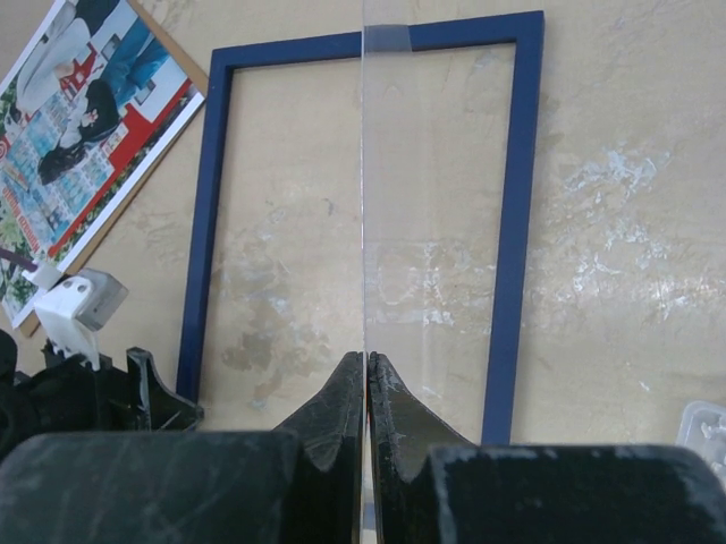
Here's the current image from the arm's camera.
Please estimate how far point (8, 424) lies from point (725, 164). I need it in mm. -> roughly 537 mm
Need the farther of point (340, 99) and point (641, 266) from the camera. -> point (340, 99)
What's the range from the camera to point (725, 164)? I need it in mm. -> roughly 356 mm
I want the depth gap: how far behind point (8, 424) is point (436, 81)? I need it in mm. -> roughly 120 mm
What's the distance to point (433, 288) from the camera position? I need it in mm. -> roughly 435 mm
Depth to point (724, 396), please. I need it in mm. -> roughly 344 mm
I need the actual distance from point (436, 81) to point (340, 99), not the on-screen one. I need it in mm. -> roughly 96 mm
